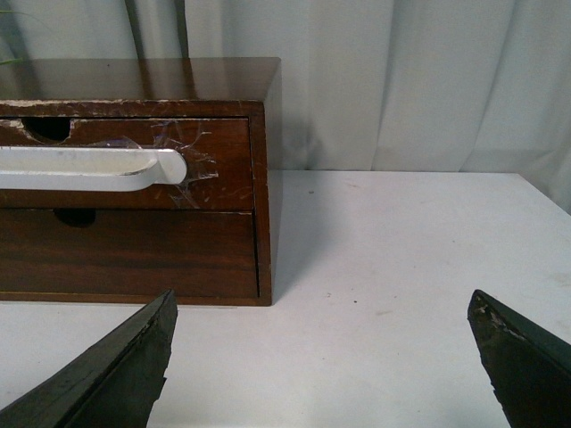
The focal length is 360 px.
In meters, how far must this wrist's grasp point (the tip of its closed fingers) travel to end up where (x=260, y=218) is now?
0.21

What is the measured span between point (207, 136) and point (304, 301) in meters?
0.20

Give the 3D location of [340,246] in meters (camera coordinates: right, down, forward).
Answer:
(0.071, 0.037, 0.468)

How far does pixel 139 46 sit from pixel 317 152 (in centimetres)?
33.5

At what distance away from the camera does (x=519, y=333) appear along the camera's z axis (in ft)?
0.26

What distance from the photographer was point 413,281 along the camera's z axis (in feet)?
1.34

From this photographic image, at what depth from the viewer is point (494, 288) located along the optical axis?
0.40m

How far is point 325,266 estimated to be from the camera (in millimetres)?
432

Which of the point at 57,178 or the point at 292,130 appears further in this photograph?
the point at 292,130

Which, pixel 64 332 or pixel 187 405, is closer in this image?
pixel 187 405

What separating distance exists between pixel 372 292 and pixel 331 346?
0.300 ft

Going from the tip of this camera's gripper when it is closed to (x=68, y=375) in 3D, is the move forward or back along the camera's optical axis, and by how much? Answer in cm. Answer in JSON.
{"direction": "back", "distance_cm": 3.2}

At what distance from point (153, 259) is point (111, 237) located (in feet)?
0.14

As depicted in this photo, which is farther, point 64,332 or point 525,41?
point 525,41

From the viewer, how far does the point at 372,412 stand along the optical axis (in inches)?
10.85

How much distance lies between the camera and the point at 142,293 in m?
0.36

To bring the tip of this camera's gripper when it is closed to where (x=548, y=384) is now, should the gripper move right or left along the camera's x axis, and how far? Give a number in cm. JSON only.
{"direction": "right", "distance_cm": 4.6}

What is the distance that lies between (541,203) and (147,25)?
663mm

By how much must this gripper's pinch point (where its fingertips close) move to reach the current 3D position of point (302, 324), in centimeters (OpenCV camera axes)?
(0.9, 8.3, 25.2)

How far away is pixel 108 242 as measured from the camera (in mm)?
330

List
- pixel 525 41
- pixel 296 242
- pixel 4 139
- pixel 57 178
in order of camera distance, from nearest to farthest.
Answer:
pixel 57 178, pixel 4 139, pixel 296 242, pixel 525 41

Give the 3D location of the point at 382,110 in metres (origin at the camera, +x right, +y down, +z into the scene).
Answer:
(0.161, -0.181, 0.592)

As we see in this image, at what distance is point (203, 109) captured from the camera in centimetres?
26.2

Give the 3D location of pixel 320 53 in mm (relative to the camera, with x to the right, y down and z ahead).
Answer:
(53, -253, 545)

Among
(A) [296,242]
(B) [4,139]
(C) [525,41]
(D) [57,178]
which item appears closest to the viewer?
(D) [57,178]

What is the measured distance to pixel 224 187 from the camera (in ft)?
0.97

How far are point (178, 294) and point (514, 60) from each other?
1.940 ft
